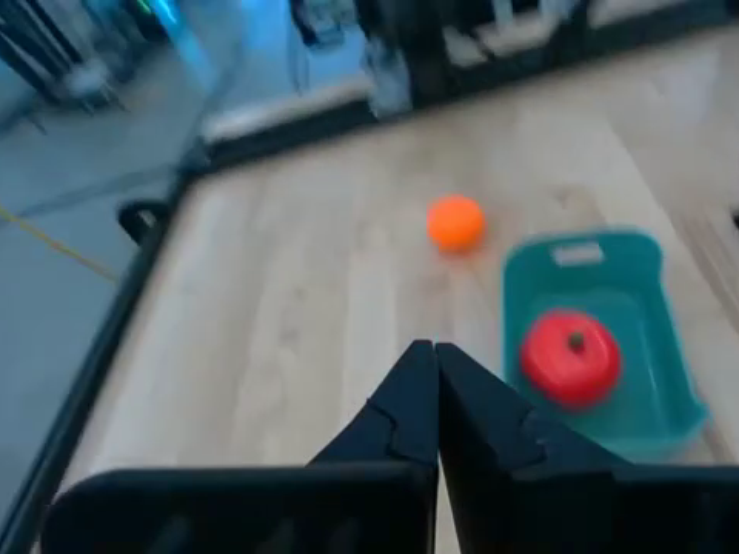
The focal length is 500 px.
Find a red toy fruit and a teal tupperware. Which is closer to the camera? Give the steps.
Red toy fruit: at (568, 354), depth ≈ 28.8 cm
Teal tupperware: at (593, 271), depth ≈ 35.7 cm
Depths: 28.8 < 35.7
Answer: red toy fruit
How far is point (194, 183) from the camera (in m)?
0.68
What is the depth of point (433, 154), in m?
0.55
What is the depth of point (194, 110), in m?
2.88
